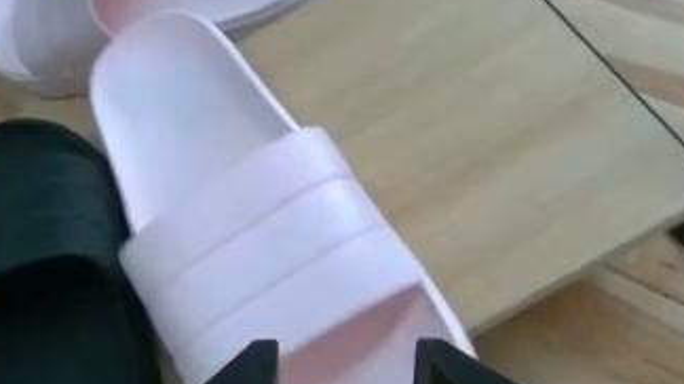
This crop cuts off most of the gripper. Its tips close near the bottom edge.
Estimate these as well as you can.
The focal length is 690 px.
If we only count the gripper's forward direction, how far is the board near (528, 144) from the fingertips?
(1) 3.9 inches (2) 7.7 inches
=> 2
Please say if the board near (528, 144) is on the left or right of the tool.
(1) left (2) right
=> 2
